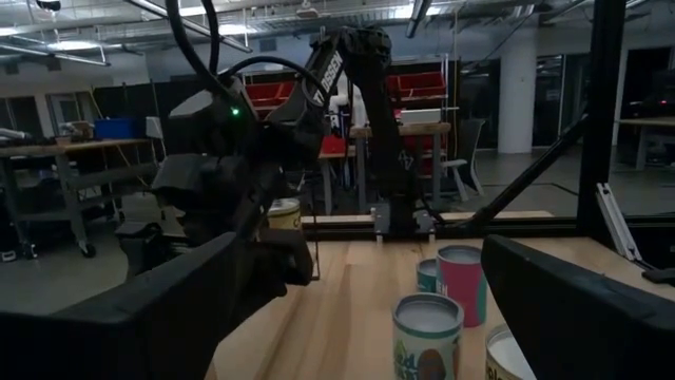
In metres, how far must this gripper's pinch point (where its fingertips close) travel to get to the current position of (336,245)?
0.602

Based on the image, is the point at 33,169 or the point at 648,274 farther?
the point at 33,169

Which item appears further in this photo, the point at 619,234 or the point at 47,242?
the point at 47,242

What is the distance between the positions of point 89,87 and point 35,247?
2.725 m

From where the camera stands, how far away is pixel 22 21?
14.788 ft

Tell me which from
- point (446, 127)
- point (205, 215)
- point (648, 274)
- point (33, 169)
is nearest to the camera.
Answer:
point (205, 215)

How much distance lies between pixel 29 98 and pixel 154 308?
20.570 ft

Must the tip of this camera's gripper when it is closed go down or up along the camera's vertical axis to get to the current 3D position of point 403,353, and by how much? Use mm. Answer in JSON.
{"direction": "down", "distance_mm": 120}

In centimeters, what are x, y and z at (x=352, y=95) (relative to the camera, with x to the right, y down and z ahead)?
(9.3, -69.5, 243.8)

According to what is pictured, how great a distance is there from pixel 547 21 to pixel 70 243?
21.716ft

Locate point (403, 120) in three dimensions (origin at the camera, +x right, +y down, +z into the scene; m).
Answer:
(0.476, -0.539, 2.552)

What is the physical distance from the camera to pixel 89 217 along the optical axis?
3.587 m

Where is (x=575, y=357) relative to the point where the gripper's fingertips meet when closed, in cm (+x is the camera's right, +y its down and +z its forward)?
(4.0, 1.6, -3.7)

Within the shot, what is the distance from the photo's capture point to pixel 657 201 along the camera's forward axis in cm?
303.5

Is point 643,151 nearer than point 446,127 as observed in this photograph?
No

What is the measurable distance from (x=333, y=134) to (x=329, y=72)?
2.495m

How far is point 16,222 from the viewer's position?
3.030m

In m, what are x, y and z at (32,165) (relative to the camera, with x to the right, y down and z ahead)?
(-2.928, -0.266, 3.218)

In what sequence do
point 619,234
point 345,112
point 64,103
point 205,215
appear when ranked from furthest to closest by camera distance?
point 64,103, point 345,112, point 619,234, point 205,215

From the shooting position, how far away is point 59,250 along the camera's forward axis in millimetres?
3176

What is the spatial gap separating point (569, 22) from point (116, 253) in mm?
6457

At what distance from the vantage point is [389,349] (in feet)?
1.259

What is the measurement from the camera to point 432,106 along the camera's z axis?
3.641 m

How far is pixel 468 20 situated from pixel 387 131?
203.84 inches

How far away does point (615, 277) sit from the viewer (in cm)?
50.5

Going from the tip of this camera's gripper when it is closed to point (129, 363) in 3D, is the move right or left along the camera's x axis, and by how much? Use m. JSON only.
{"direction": "left", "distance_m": 0.045}

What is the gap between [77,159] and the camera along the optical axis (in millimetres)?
3493
